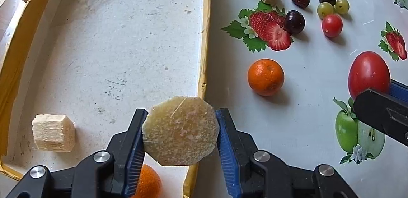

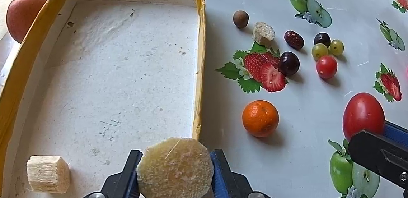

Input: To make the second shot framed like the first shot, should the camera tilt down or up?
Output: down
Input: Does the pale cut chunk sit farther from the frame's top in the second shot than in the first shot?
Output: yes
